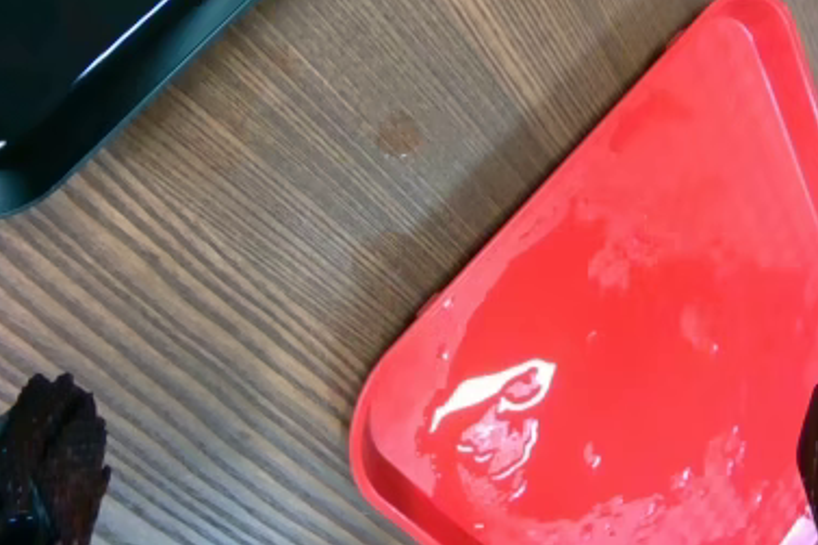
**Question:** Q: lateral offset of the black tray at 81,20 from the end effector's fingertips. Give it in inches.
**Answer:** left by 4.2

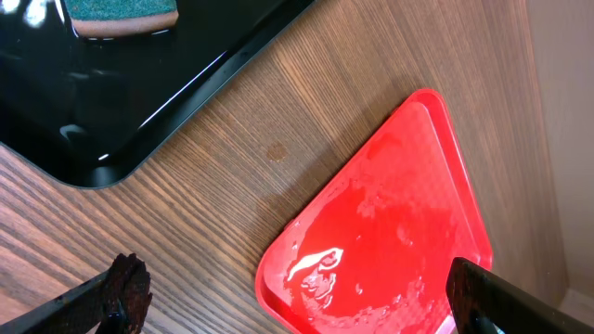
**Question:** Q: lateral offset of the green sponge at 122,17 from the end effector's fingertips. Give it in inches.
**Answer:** left by 3.7

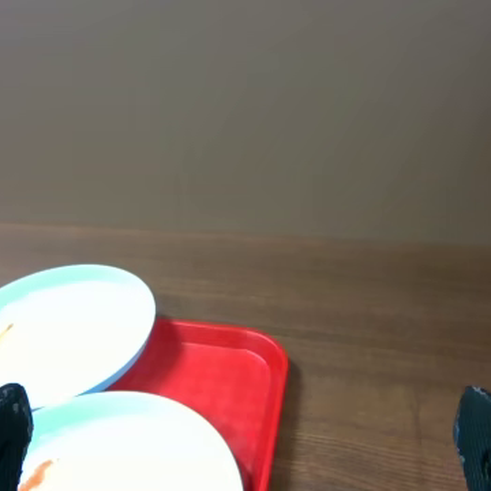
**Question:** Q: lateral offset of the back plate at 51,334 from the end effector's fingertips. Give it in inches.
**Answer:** left by 7.3

